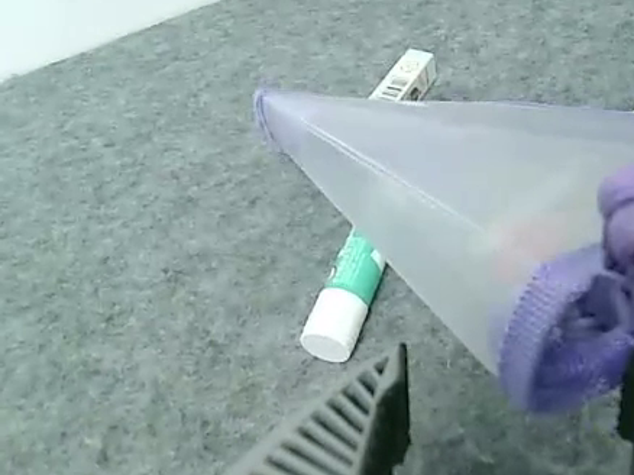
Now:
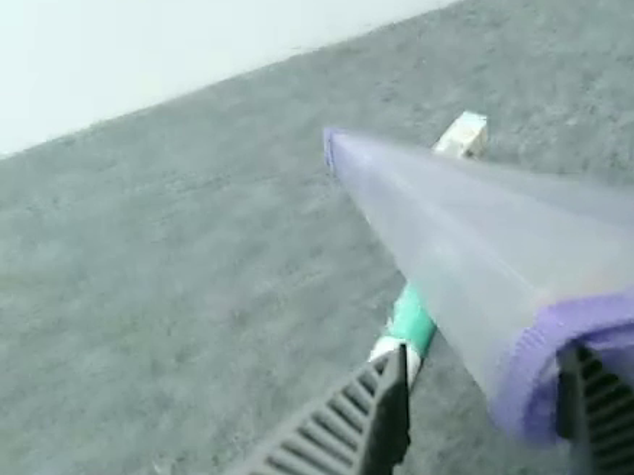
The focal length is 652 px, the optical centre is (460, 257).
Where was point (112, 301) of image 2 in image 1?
[33, 267]
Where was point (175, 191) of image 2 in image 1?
[99, 147]
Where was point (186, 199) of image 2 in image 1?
[110, 154]
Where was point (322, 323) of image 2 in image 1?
[262, 278]
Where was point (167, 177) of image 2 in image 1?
[89, 132]
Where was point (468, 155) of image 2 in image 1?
[413, 93]
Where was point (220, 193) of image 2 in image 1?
[148, 146]
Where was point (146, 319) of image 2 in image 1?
[71, 283]
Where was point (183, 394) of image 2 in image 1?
[113, 360]
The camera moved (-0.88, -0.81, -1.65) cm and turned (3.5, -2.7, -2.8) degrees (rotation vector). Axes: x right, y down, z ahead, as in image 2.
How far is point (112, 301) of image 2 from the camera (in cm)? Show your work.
Match in image 1: (33, 267)
Lens distortion: small
Without the rotation = (33, 267) rotated by (-3.5, 2.7, 2.8) degrees = (74, 286)
Shift in x = 74 - 112 = -38 px
Pixels from centre = 74 - 460 = -386 px
Depth = (focal length × move right - pixels from centre × move ahead) / shift = (652 × (-0.88) - (-386) × (-1.65)) / (-38) = (-573.76 - 636.9) / (-38) = -1210.66 / (-38) = 31.9 cm
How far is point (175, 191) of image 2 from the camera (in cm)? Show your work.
Match in image 1: (99, 147)
Lens distortion: small
Without the rotation = (99, 147) rotated by (-3.5, 2.7, 2.8) degrees = (146, 174)
Shift in x = 146 - 175 = -29 px
Pixels from centre = 146 - 460 = -314 px
Depth = (focal length × move right - pixels from centre × move ahead) / shift = (652 × (-0.88) - (-314) × (-1.65)) / (-29) = (-573.76 - 518.1) / (-29) = -1091.86 / (-29) = 37.7 cm
